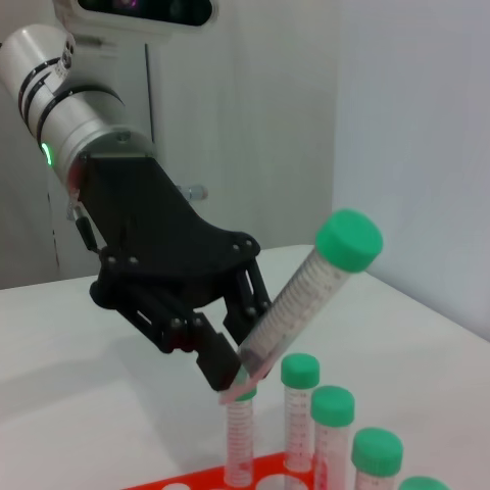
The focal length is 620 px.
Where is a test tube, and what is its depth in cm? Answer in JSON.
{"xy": [238, 472], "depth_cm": 34.6}
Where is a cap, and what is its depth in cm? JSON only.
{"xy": [377, 456], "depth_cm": 26.1}
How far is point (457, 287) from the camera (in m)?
0.681
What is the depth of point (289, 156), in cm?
127.3
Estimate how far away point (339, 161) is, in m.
0.867
